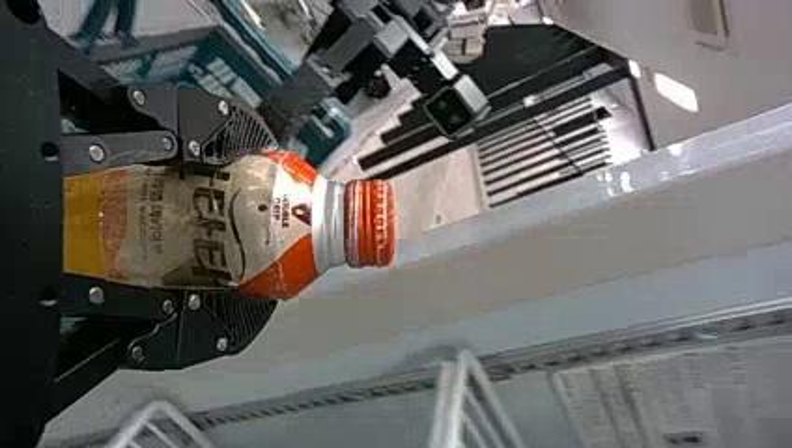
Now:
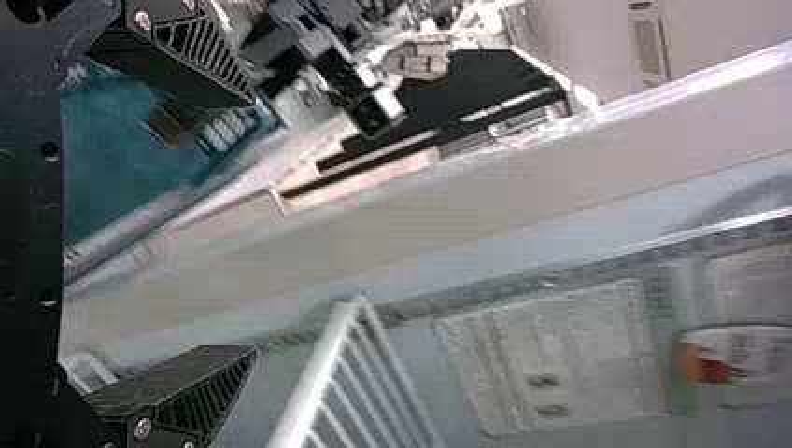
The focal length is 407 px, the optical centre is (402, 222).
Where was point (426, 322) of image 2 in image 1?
[541, 374]
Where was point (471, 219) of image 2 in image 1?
[605, 262]
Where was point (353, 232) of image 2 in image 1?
[457, 279]
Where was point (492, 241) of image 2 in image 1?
[630, 287]
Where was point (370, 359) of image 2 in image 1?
[483, 424]
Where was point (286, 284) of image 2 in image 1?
[376, 336]
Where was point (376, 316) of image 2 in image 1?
[483, 371]
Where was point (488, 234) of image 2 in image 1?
[626, 278]
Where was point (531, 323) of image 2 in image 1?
[674, 377]
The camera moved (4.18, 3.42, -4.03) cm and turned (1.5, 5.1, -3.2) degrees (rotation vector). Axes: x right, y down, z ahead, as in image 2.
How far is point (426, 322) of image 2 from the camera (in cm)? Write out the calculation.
Match in image 1: (541, 374)
Lens distortion: small
With the camera's turn undone = (541, 374) rotated by (-1.5, -5.1, 3.2) degrees = (494, 389)
Parallax in x = 494 - 426 = 68 px
Pixels from centre = 494 - 402 = 92 px
Depth = (focal length * move right - pixels from centre * move ahead) / parallax = (407 * 4.18 - 92 * (-4.03)) / 68 = (1701.26 - (-370.76)) / 68 = 2072.02 / 68 = 30.5 cm
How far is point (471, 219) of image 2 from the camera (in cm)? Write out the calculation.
Match in image 1: (605, 262)
Lens distortion: small
With the camera's turn undone = (605, 262) rotated by (-1.5, -5.1, 3.2) degrees = (559, 281)
Parallax in x = 559 - 471 = 88 px
Pixels from centre = 559 - 402 = 157 px
Depth = (focal length * move right - pixels from centre * move ahead) / parallax = (407 * 4.18 - 157 * (-4.03)) / 88 = (1701.26 - (-632.71)) / 88 = 2333.97 / 88 = 26.5 cm
